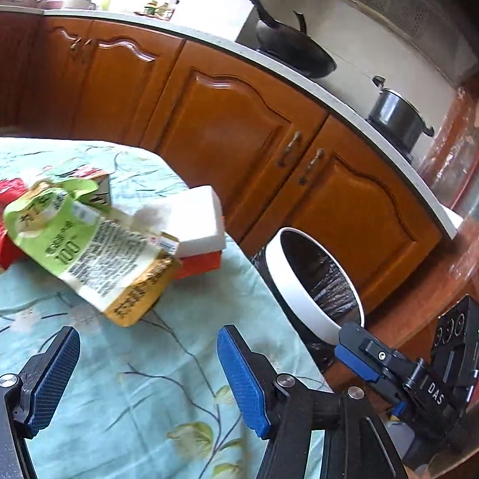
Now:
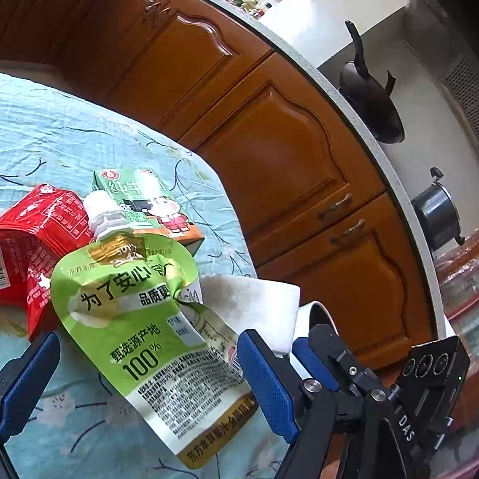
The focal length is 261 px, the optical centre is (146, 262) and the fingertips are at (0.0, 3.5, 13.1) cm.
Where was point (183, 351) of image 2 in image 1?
[92, 232]
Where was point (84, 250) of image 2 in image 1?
[22, 197]
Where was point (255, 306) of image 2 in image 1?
[175, 213]
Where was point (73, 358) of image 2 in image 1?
[37, 284]
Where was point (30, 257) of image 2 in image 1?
out of view
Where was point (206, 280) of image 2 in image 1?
[138, 212]
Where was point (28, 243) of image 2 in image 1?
out of view
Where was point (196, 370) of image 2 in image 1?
[109, 245]
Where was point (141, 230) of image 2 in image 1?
[61, 182]
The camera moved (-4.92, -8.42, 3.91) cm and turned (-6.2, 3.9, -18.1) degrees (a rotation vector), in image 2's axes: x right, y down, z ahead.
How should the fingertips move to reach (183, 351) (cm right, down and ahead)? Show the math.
Same point in image 1: (92, 232)
Lens distortion: small
Corrected for the turn = (92, 232) rotated by (6.2, -3.9, 18.1) degrees = (89, 184)
Parallax in y = 184 - 351 = -167 px
Pixels from centre = 184 - 262 = -78 px
Depth = (focal length * move down - pixels from centre * move ahead) / parallax = (261 * (-8.42) - (-78) * 3.91) / (-167) = (-2197.62 - (-304.98)) / (-167) = -1892.64 / (-167) = 11.3 cm
Right of the camera ≈ 1.7 cm
Down from the camera ≈ 4.1 cm
From the fingertips = (right, down, depth) - fingertips = (1.7, 4.1, 11.3) - (0.0, 3.5, 13.1) = (1.7, 0.6, -1.8) cm
Would closing now pinch that exact spot? yes
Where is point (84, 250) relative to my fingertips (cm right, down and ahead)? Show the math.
Same point in image 1: (22, 197)
Lens distortion: too large to triangulate
Estimated depth ≈ 11.4 cm
Right of the camera = (x - centre x) * depth / focal length = (84 - 146) * 11.4 / 261 = -2.7 cm
Down from the camera = (y - centre y) * depth / focal length = (250 - 262) * 11.4 / 261 = -0.5 cm
From the fingertips = (right, down, depth) - fingertips = (-2.7, -0.5, 11.4) - (0.0, 3.5, 13.1) = (-2.7, -4.0, -1.7) cm
Would closing now pinch that exact spot? no
